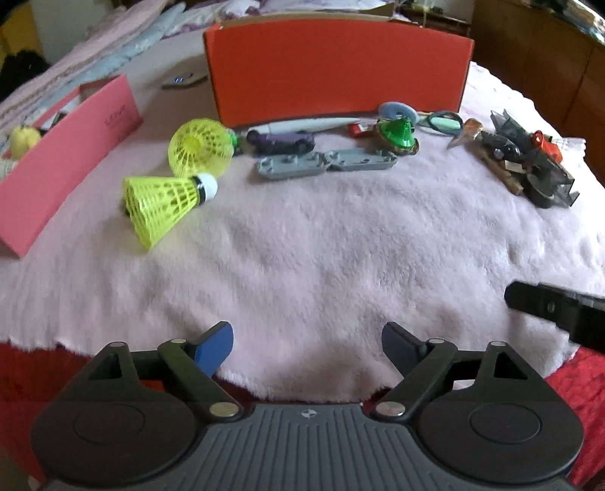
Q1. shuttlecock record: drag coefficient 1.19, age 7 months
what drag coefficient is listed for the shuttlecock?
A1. it's 1.19

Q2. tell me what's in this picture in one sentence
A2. a black gripper with two fingers reaches over a pale blanket scattered with yellow shuttlecocks, small toys and odds and ends, with open boxes at the back and left.

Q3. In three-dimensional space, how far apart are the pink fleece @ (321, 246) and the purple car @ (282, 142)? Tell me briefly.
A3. About 127 millimeters apart.

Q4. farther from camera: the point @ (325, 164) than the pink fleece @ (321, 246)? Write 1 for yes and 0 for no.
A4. 1

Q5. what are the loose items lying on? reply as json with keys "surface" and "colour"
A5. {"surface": "soft fleecy blanket", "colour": "pale pink"}

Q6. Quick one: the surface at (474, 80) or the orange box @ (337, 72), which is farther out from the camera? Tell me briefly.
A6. The surface at (474, 80) is deeper.

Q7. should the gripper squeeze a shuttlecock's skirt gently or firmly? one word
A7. gently

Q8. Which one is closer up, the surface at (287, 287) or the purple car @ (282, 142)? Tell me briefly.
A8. The surface at (287, 287), it seems.

